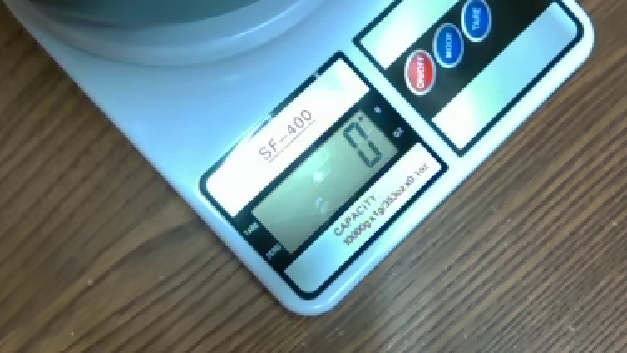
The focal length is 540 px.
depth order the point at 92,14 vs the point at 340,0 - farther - The point at 340,0
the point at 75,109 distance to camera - 8 inches
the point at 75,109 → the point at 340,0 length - 4 inches
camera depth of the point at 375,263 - 7 inches
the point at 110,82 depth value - 7 inches
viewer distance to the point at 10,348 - 7 inches
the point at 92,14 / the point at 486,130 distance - 5 inches
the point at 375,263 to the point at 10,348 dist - 5 inches
